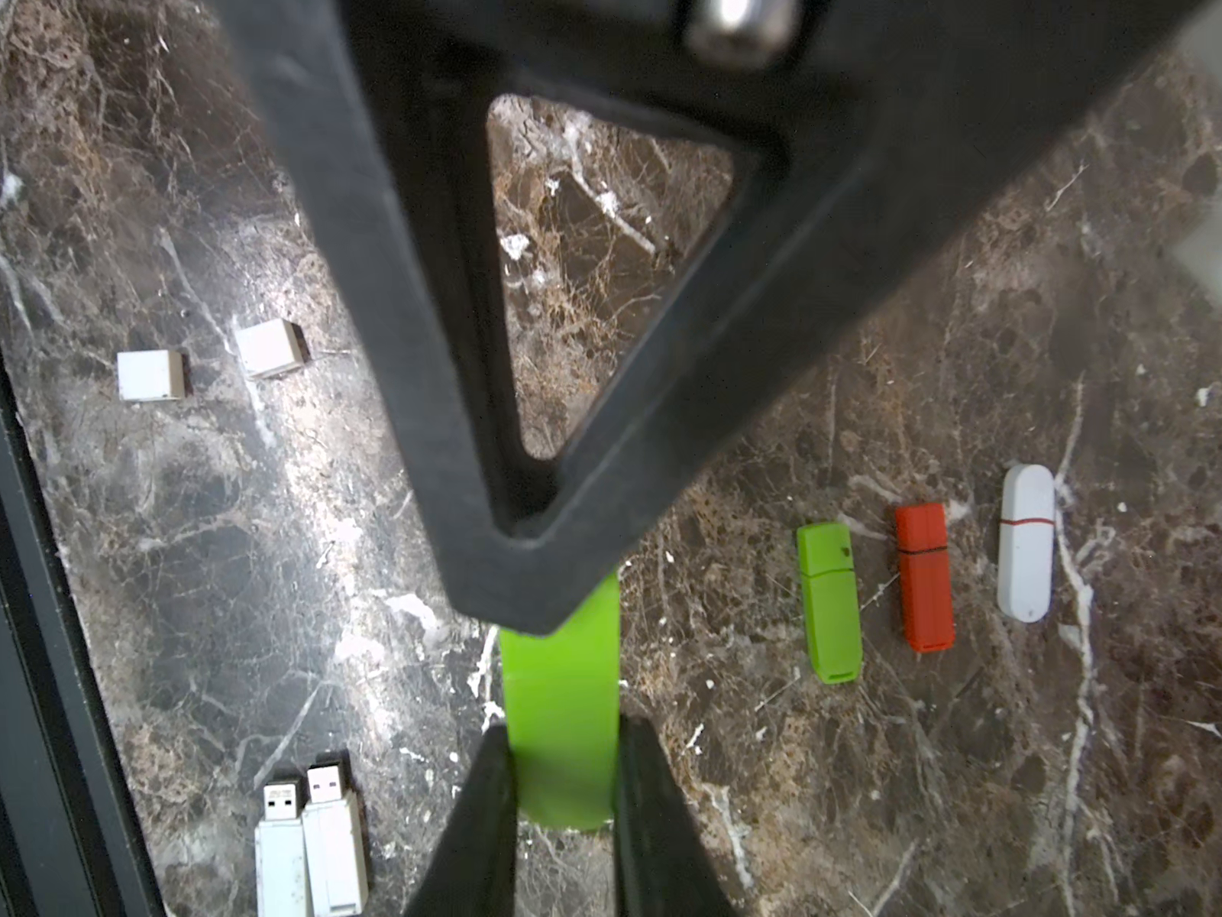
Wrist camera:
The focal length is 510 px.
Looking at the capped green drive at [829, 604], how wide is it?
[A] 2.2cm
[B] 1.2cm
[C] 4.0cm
[A] 2.2cm
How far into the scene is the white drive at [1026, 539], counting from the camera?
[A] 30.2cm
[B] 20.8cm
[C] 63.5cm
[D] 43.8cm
[B] 20.8cm
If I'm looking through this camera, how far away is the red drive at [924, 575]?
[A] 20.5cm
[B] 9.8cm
[A] 20.5cm
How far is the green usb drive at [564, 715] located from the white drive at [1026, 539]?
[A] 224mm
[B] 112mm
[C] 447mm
[A] 224mm
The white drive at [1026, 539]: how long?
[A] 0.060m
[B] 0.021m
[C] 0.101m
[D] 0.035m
[A] 0.060m
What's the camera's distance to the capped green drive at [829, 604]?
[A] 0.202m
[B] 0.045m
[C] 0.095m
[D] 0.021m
[A] 0.202m
